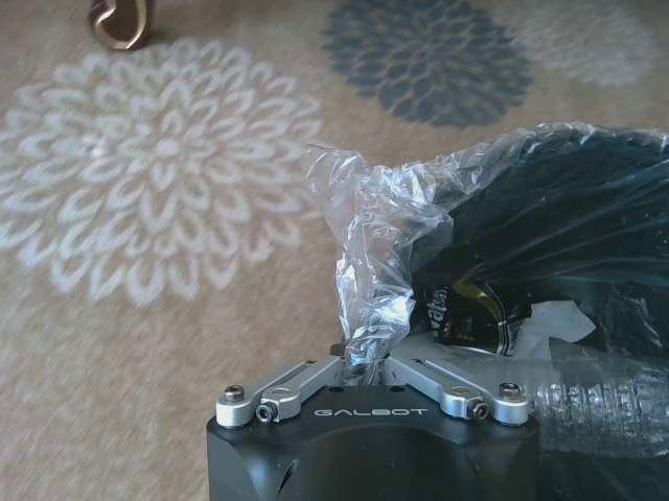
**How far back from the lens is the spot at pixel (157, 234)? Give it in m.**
Around 0.492 m.

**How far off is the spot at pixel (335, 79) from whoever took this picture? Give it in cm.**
It's roughly 65.6 cm from the lens.

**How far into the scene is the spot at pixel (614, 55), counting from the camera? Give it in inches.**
About 31.1 in from the camera.

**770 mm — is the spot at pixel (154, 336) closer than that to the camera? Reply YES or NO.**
YES

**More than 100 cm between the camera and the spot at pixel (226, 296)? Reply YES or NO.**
NO

